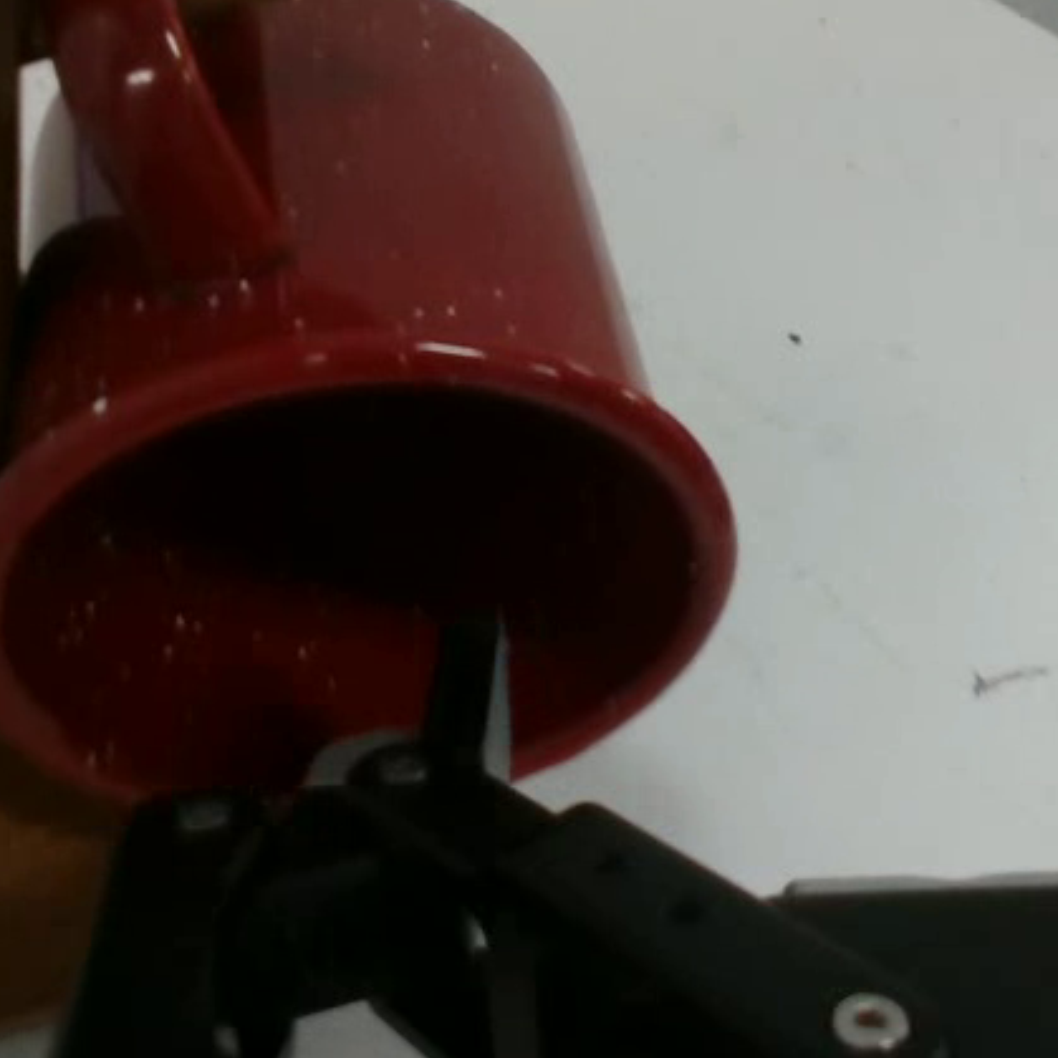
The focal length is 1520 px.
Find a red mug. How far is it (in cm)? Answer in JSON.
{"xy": [337, 412], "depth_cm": 27.3}
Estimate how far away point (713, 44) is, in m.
0.458
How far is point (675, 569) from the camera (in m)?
0.208
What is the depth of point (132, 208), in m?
0.172
